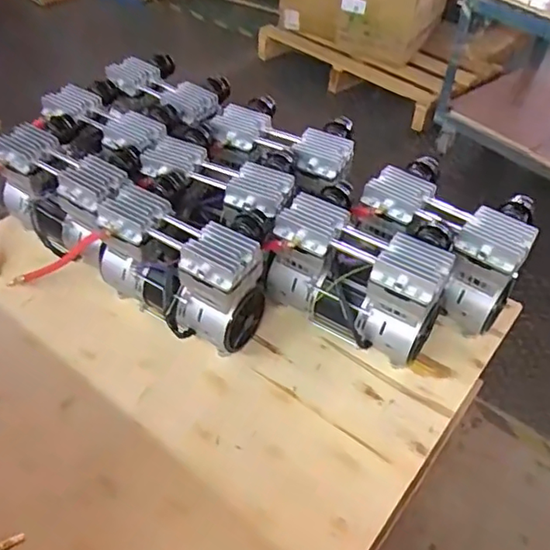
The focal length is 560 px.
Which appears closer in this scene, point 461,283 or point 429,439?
point 429,439

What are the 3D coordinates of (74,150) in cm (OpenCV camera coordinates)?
(-45.1, -28.0, 125.6)

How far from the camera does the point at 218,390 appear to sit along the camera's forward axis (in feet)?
3.133

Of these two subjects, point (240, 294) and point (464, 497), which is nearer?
point (240, 294)

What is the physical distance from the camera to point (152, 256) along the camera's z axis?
3.296 feet

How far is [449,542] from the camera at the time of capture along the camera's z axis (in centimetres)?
114.5

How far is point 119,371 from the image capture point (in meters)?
0.941

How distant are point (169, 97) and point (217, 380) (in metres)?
0.683

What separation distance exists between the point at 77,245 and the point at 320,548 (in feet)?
2.287

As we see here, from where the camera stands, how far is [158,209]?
98.4cm

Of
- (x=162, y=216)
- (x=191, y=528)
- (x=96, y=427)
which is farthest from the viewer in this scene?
(x=162, y=216)

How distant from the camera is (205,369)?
98.5 centimetres

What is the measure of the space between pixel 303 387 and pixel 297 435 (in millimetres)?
95

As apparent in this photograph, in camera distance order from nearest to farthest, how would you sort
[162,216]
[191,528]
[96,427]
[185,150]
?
1. [191,528]
2. [96,427]
3. [162,216]
4. [185,150]

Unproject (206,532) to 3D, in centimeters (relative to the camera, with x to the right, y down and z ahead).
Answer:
(-9.3, 35.2, 75.3)

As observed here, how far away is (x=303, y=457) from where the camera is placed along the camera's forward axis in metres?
0.881

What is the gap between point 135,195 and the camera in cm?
102.4

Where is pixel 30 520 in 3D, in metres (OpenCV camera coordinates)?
(-0.365, 0.366, 0.814)

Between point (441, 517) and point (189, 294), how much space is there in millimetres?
728

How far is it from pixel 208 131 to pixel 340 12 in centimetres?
175.8

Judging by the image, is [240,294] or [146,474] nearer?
[146,474]

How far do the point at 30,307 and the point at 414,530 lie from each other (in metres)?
0.909

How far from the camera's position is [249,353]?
3.357 ft
